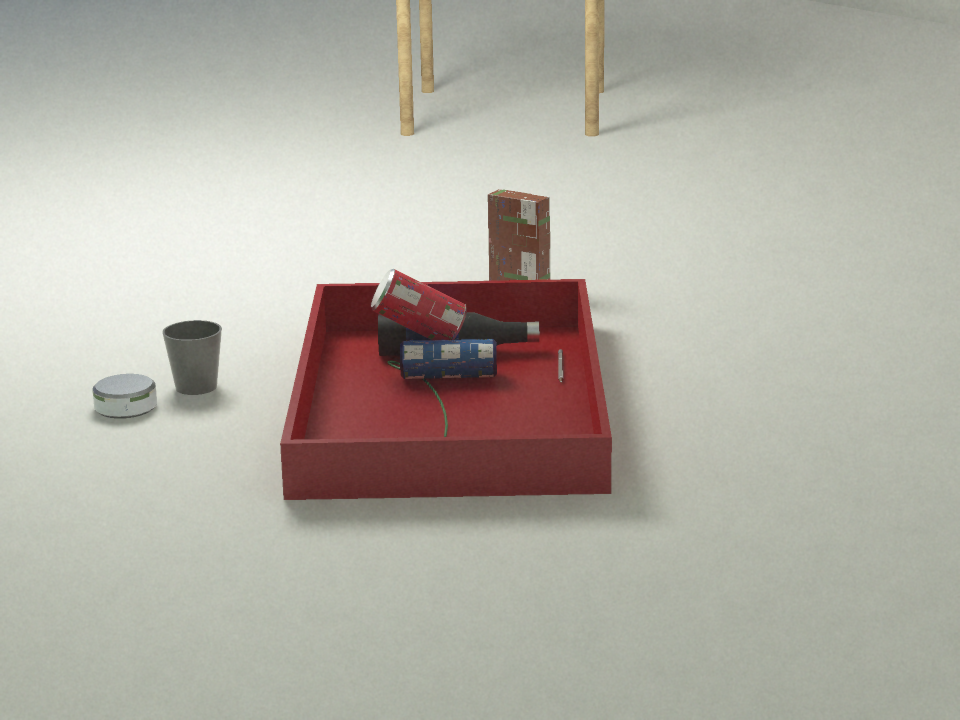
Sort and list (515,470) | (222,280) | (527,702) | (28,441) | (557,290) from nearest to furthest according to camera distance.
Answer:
(527,702) < (515,470) < (28,441) < (557,290) < (222,280)

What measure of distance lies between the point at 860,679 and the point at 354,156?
84.81 inches

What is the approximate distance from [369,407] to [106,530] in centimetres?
46.6

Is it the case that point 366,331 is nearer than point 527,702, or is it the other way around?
point 527,702

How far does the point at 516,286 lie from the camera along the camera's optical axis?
115.33 inches

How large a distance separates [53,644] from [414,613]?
38.3 centimetres

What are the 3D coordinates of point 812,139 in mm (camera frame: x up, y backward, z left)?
(443, -3963, -668)

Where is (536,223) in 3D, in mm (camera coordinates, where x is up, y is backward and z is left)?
(209, -3027, -87)

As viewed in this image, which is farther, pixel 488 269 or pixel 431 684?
pixel 488 269

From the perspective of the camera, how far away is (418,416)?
2638 millimetres

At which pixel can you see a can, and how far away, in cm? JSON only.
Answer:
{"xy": [448, 359], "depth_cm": 272.7}

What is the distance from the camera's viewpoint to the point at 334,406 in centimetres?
267.6

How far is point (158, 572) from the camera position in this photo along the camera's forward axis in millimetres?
2230

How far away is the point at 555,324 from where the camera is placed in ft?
9.68

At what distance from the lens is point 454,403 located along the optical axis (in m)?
2.68

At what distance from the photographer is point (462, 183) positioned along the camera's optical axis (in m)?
3.71

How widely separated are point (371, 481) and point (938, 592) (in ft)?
2.25

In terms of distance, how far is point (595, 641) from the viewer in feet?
6.77
